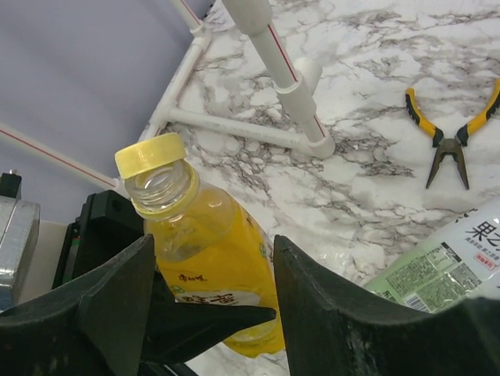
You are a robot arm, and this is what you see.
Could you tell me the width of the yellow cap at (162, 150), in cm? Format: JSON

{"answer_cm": 1.2}

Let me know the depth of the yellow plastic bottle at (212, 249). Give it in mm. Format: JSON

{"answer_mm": 176}

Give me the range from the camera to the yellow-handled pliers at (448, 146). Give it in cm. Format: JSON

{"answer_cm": 43.0}

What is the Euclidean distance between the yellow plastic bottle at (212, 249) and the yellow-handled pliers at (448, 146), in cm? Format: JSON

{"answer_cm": 39.3}

